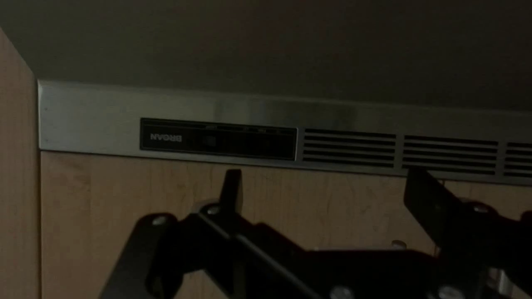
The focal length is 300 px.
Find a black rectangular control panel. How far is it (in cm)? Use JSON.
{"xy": [219, 139], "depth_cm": 27.8}
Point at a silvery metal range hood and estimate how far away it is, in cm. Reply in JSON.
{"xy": [87, 112], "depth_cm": 28.0}
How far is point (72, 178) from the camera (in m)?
0.290
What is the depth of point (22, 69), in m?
0.277
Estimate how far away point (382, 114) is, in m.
0.267
